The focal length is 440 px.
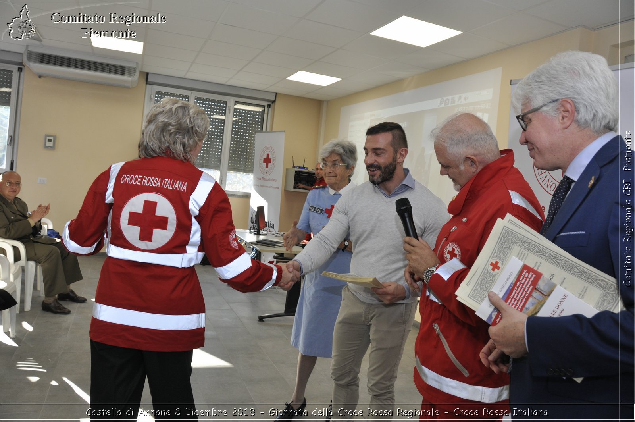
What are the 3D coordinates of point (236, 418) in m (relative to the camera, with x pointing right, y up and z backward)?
(-0.50, -1.28, -2.72)

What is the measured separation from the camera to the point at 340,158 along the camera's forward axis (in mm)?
3117

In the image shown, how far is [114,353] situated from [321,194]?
184cm

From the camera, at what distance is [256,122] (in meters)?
8.97

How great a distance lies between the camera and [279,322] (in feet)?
16.3

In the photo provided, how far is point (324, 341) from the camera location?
275 cm

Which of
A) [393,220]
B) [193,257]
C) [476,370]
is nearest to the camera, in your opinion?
[476,370]

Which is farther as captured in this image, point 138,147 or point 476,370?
point 138,147

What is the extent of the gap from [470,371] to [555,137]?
0.75 metres

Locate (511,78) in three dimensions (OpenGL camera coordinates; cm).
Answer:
(212, 144, -483)

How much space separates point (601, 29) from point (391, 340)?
12.5 ft

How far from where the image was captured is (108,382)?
1.62m

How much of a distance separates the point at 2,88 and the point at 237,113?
3944 mm

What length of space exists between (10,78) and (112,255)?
302 inches

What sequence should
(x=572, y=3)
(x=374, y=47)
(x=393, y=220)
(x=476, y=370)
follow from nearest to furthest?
1. (x=476, y=370)
2. (x=393, y=220)
3. (x=572, y=3)
4. (x=374, y=47)

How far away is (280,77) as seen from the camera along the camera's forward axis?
7.39 metres

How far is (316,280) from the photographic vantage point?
2.81 m

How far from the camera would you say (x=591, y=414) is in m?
0.94

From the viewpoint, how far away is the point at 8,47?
7.02 meters

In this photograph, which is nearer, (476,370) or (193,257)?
(476,370)

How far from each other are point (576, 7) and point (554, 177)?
147cm

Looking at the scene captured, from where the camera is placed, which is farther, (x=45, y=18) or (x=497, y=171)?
(x=45, y=18)

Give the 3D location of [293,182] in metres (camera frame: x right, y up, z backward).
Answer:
(-0.46, 0.55, -8.56)
